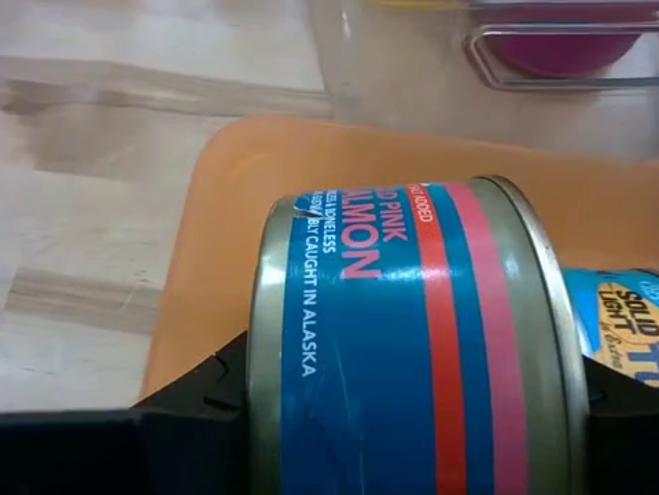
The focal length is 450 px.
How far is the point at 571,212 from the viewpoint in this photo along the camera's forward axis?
13.0 centimetres

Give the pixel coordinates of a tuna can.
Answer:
(656, 349)

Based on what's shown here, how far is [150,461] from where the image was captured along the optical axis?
0.125 ft

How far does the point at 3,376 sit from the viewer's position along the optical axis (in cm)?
18.3

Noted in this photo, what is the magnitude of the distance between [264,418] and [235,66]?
0.613ft

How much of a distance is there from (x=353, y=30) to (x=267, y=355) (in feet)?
0.616

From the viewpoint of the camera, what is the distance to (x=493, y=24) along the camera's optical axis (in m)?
0.199

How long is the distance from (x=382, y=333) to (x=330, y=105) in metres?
0.158

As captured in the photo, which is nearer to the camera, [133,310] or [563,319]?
[563,319]

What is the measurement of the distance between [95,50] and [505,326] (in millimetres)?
234

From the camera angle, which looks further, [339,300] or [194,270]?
[194,270]

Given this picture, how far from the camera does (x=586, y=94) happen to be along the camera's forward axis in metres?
0.189

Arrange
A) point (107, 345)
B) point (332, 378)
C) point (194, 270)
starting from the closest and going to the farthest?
point (332, 378) < point (194, 270) < point (107, 345)

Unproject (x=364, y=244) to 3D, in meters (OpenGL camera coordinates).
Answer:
(0.006, 0.001, -0.072)

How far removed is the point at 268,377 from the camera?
6.2cm

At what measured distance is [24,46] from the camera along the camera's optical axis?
0.222 metres

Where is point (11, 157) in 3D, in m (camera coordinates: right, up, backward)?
(-0.145, 0.041, -0.207)

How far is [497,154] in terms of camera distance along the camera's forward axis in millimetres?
120
